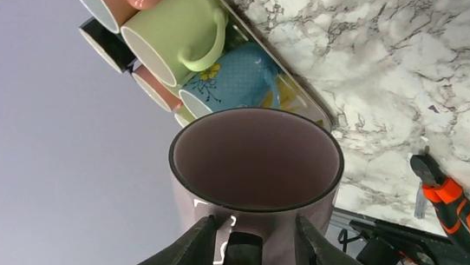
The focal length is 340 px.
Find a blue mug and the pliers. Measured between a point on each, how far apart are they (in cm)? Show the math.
Blue mug: at (241, 78), depth ≈ 37.9 cm
Pliers: at (462, 220), depth ≈ 34.8 cm
Difference in the image plane ≈ 27.8 cm
Depth difference = 37.9 − 34.8 = 3.1 cm
Total distance = √(difference in the image plane² + depth difference²) = √(27.8² + 3.1²) = 28.0 cm
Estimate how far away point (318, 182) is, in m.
0.188
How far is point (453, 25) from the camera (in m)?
0.211
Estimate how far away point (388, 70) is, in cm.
28.3
